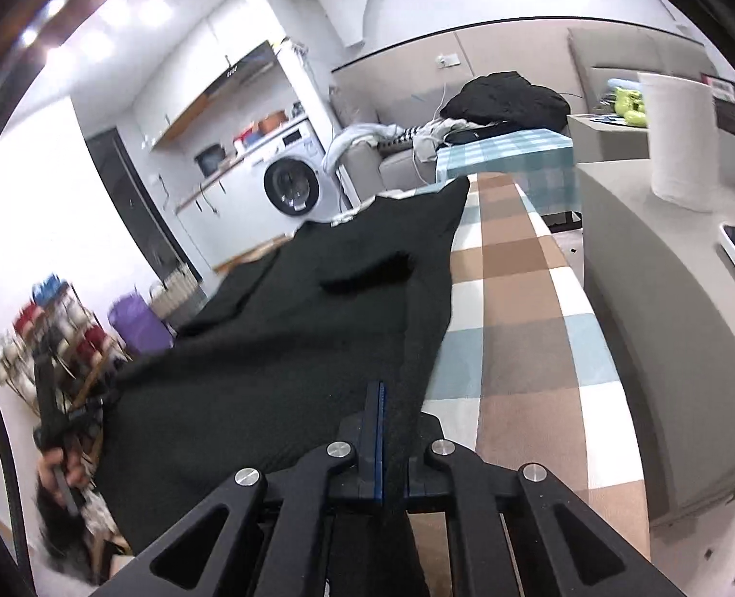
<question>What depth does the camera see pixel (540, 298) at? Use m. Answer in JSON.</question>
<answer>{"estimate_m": 0.225}</answer>
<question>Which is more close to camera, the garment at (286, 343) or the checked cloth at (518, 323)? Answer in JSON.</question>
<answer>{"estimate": "checked cloth"}</answer>
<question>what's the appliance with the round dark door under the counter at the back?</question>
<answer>a washing machine</answer>
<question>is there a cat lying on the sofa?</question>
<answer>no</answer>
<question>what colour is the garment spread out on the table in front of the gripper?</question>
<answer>black</answer>
